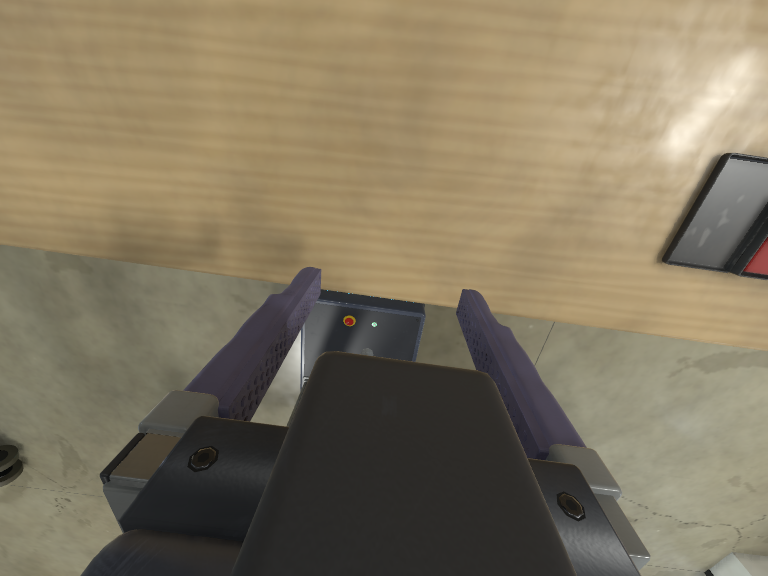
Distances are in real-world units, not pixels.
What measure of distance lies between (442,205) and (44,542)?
14.569ft

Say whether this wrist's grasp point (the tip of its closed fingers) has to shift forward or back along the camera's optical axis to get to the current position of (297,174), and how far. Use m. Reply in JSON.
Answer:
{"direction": "forward", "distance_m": 0.127}

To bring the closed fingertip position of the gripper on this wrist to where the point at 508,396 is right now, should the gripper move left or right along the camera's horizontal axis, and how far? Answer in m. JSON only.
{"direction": "right", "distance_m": 0.038}

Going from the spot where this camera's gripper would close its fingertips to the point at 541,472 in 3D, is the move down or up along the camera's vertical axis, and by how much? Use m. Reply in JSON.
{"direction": "down", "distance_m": 0.035}

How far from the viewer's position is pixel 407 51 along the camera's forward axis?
0.25 m

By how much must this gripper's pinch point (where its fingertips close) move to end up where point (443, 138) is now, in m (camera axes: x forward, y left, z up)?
(0.107, -0.053, 0.145)

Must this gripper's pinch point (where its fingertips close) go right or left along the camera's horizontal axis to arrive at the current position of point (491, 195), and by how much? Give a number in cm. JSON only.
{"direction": "right", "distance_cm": 10.7}

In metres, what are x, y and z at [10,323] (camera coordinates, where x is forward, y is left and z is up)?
(1.525, 1.977, -0.188)

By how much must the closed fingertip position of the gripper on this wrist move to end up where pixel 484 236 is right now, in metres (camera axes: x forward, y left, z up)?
(0.146, -0.106, 0.058)

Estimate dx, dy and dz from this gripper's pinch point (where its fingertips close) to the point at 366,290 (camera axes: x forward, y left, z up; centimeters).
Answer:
(18.0, 2.5, -0.1)

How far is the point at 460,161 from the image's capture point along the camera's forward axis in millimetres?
284

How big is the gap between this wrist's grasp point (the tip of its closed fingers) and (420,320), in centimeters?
95.4

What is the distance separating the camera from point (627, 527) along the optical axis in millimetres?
61

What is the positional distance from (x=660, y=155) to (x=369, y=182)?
279mm

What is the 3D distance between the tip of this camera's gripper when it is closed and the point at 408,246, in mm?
163

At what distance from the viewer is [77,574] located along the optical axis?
9.127 ft

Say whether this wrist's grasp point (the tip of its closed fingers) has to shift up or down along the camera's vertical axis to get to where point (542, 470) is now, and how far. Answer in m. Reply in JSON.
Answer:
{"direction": "down", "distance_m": 0.035}

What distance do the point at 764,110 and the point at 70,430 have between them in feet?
10.09

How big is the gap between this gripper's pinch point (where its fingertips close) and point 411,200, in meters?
0.16

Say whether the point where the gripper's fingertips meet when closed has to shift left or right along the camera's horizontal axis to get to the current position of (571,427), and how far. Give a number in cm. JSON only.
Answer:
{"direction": "right", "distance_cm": 5.0}
